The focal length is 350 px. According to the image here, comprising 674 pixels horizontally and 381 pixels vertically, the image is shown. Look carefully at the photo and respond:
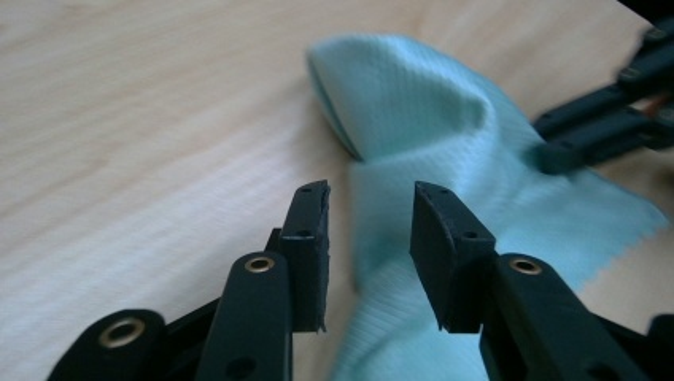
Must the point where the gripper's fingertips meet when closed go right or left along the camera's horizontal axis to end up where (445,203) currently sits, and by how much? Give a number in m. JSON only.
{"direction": "right", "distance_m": 0.018}

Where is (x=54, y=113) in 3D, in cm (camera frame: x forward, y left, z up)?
(15.0, 12.3, 3.4)

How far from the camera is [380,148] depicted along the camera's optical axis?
0.516 feet

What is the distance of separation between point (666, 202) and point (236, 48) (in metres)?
0.28

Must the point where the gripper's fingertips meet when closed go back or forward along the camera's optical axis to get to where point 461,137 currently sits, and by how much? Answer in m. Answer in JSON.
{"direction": "forward", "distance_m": 0.020}

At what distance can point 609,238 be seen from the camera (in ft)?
0.60

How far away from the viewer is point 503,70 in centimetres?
24.1

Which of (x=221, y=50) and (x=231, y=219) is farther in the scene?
(x=221, y=50)

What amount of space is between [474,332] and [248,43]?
0.610 feet

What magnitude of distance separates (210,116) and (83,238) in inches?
2.95

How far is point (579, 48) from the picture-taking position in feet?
0.92

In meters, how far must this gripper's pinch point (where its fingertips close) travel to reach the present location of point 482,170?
0.05

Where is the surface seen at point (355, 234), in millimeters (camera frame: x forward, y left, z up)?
(152, -9, -19)

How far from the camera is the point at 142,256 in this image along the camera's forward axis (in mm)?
130

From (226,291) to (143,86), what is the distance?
146mm

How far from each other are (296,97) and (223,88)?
38mm

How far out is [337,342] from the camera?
128mm

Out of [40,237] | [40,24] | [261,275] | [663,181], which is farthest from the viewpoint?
[663,181]

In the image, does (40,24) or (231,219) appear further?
(40,24)

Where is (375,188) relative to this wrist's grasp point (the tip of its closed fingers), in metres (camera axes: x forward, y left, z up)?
(0.029, -0.006, 0.007)

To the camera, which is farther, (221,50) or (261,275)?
(221,50)

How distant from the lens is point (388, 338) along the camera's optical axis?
0.373 ft

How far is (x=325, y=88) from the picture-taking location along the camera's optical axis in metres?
0.17

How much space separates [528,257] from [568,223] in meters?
0.14

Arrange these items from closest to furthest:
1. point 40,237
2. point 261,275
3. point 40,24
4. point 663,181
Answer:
1. point 261,275
2. point 40,237
3. point 40,24
4. point 663,181

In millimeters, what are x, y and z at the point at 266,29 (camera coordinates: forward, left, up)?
(206, 42, 97)

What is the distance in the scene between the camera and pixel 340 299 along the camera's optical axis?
13.5 cm
